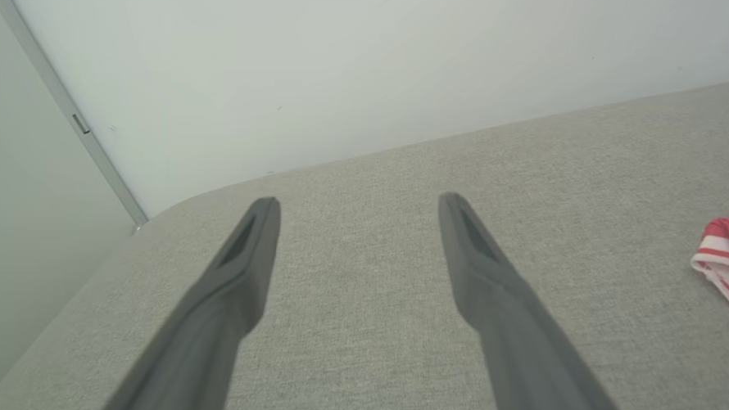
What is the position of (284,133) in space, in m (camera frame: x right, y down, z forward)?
(-0.138, -0.124, 0.695)

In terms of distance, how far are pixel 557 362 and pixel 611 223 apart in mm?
255

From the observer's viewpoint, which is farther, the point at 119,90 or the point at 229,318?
the point at 119,90

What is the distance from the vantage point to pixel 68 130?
67.9 centimetres

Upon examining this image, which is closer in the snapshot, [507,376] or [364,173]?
[507,376]

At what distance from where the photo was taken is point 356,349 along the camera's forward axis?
0.816 ft

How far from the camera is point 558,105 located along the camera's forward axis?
0.622 meters

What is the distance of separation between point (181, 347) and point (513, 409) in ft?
0.183

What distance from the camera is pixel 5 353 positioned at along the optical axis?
541 millimetres

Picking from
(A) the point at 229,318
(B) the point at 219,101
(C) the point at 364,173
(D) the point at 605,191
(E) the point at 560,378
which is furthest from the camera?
(B) the point at 219,101

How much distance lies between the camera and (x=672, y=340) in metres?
0.198

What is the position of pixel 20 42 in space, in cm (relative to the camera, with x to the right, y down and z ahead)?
(-53.6, -25.2, 60.7)

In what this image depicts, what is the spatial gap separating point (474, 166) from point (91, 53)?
0.648 m

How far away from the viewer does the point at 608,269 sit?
0.242 m

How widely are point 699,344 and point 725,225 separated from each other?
69 mm

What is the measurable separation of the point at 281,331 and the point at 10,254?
526mm

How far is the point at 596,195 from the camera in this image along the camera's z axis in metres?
0.300

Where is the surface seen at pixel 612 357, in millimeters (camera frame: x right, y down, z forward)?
(126, 78, 202)

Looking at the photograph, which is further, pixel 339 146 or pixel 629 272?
pixel 339 146

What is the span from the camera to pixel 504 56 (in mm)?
590

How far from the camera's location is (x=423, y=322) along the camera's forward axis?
25.1cm

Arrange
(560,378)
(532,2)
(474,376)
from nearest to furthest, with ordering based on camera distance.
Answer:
(560,378) → (474,376) → (532,2)

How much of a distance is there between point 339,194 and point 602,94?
1.548ft
